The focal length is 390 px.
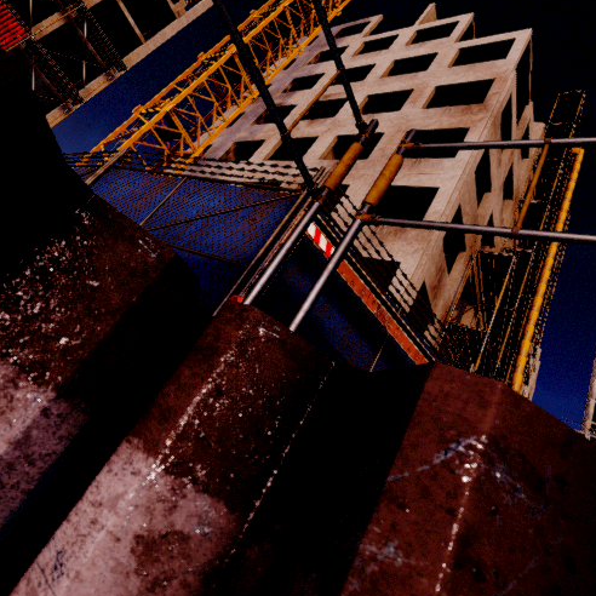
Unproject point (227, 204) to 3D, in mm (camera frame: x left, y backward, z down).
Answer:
(864, -4604, -1151)

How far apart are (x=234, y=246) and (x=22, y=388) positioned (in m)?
3.50

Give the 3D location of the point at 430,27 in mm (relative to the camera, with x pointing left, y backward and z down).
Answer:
(-8762, -24710, -18005)

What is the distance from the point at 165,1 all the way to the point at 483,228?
36.8 meters

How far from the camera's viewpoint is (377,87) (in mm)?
22179

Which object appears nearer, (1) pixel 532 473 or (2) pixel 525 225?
(1) pixel 532 473

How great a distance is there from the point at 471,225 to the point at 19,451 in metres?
1.41

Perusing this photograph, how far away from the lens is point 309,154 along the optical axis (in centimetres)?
2036

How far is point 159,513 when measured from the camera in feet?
2.35

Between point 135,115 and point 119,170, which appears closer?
point 119,170

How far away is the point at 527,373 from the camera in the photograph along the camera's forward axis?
29.9 metres

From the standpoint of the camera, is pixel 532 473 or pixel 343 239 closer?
pixel 532 473

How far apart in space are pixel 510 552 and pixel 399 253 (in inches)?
539

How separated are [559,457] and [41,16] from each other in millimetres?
35250

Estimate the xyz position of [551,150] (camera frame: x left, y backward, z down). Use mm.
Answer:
(-18516, -28099, -10861)

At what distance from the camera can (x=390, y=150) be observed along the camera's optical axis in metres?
17.7

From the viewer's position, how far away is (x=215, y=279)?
3.91m

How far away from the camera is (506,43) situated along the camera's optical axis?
65.9 feet

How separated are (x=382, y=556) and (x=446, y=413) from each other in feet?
0.68

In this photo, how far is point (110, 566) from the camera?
676mm

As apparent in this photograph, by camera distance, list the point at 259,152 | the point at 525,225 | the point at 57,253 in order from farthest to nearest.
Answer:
the point at 525,225, the point at 259,152, the point at 57,253

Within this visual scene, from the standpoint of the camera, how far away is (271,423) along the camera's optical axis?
812 mm

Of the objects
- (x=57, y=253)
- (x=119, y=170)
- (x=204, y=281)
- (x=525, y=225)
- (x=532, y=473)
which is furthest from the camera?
(x=525, y=225)
